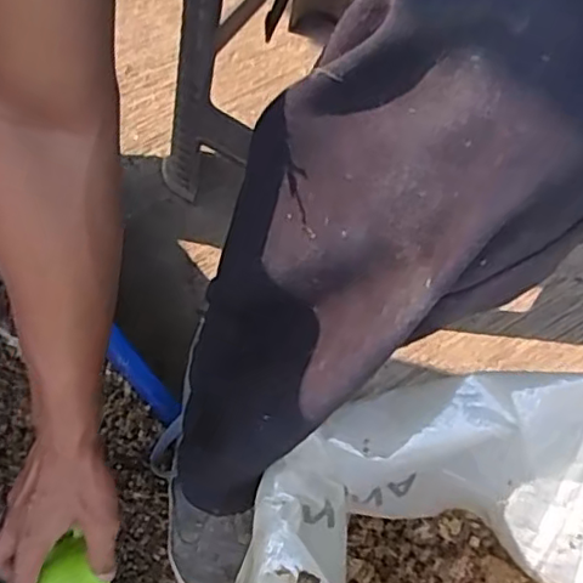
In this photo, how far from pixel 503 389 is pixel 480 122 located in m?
0.20

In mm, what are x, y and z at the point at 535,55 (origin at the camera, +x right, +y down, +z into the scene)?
(63, -61, 198)

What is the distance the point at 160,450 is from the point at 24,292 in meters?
0.22

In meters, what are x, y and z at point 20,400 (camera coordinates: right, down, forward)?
(-0.288, 0.116, 0.709)

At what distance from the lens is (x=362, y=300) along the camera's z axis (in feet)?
0.98

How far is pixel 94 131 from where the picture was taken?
0.37m

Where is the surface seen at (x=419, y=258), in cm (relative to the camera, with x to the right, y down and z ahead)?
(4.4, -1.0, 25.1)

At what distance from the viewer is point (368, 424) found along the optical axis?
0.41m

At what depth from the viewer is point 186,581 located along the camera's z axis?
1.706 ft

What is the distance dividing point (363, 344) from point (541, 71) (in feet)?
0.39

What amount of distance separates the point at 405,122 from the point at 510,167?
0.121ft

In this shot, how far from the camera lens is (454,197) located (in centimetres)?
22.5

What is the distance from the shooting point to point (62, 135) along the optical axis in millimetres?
363

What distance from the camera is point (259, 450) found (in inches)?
14.61

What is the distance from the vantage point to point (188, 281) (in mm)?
895

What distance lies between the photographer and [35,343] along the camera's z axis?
1.381ft

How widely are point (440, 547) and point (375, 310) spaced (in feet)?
0.95

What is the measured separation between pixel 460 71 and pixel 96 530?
415mm
